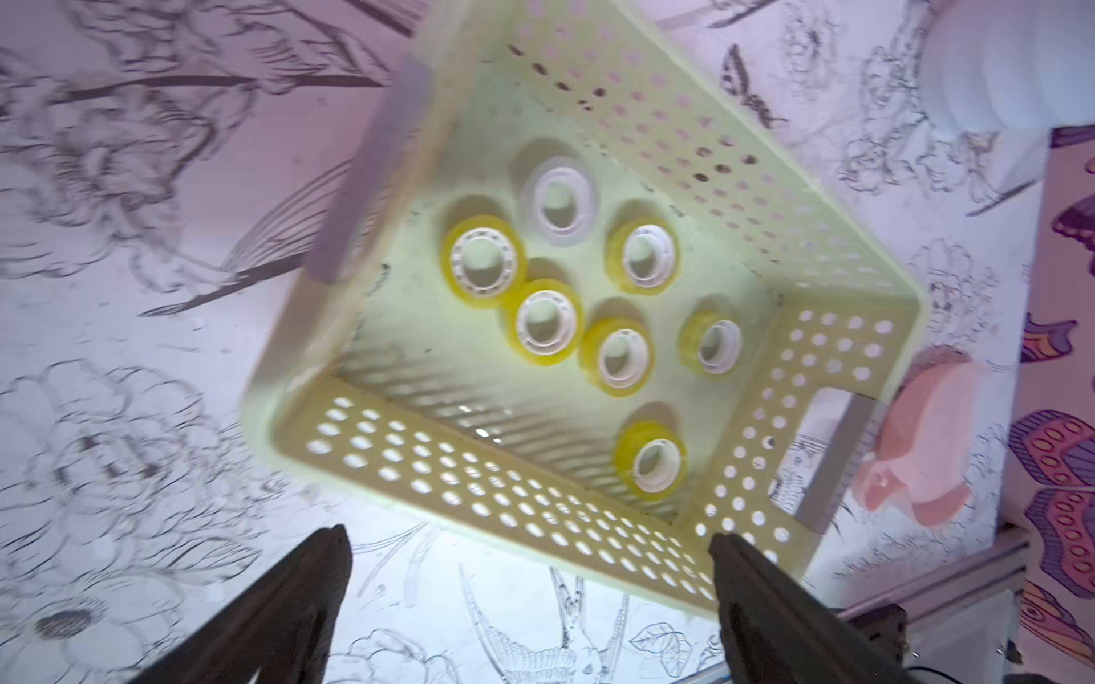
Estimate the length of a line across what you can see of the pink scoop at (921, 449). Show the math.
Actual span ≈ 12.8 cm
Edge pixels: (904, 512), (946, 364)
Apparent span = √((946 - 904)² + (512 - 364)²) = 154 px
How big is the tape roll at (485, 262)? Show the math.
Actual span ≈ 4.6 cm
Edge pixels: (451, 228), (512, 290)
Apparent span = √((512 - 451)² + (290 - 228)²) = 87 px
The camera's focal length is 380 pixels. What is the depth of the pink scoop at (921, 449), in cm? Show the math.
Distance from the camera = focal length · actual span / apparent span = 380 · 12.8 / 154 = 31.6 cm
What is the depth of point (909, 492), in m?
0.337
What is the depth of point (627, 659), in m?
0.304
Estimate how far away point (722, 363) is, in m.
0.273
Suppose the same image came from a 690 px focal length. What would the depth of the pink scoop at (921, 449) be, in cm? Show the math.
Distance from the camera = focal length · actual span / apparent span = 690 · 12.8 / 154 = 57.4 cm
